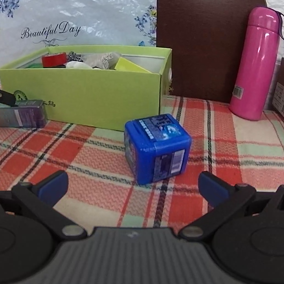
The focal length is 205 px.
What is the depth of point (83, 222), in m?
0.169
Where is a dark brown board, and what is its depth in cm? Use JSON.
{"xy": [203, 35], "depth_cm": 33.8}
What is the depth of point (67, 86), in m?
0.271
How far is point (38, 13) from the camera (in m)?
0.383
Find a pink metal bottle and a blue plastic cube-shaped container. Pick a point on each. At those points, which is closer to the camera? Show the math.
Pink metal bottle: pixel (257, 65), depth: about 28.0 cm
Blue plastic cube-shaped container: pixel (158, 146), depth: about 19.0 cm
Compare the depths: 19.0 < 28.0
Closer: blue plastic cube-shaped container
